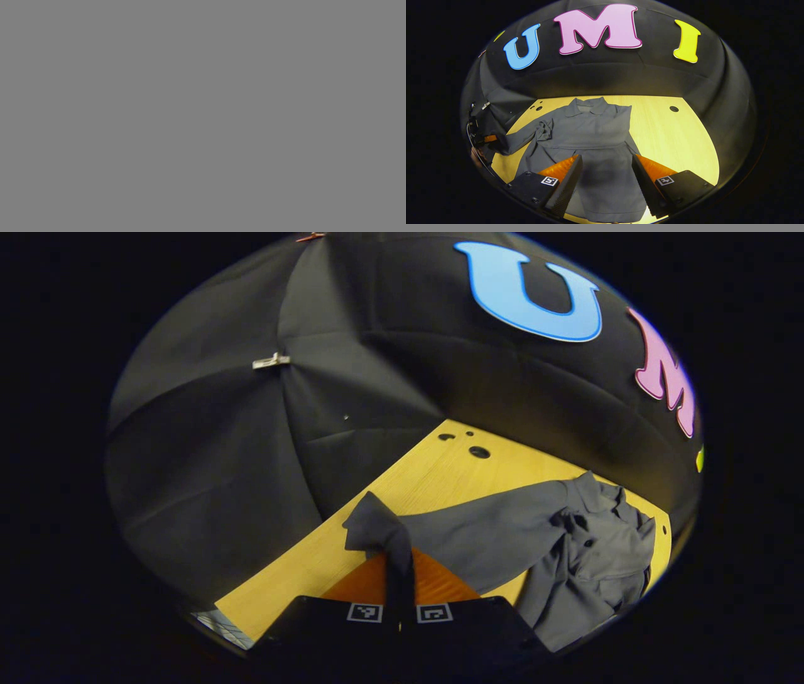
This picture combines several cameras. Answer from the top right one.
Q1. How long would a straight line from the grey collared garment at x=592, y=131 to the yellow wooden table at x=670, y=139 be? Tell me briefly.
A1. 12.3 inches

Q2. How far away does the grey collared garment at x=592, y=131 sit from the point where this was shot? Tell me briefly.
A2. Looks like 15.4 inches.

Q3. The black cloth wall at x=608, y=77 is how far from the camera? Tell me briefly.
A3. 19.2 inches, roughly.

Q4. Which sits closer to the camera, the yellow wooden table at x=670, y=139 or point x=553, y=178, in this frame? Tell me briefly.
A4. That's point x=553, y=178.

Q5. Quick sanity check: point x=539, y=157 more than 30 inches out from the camera?
A5. no

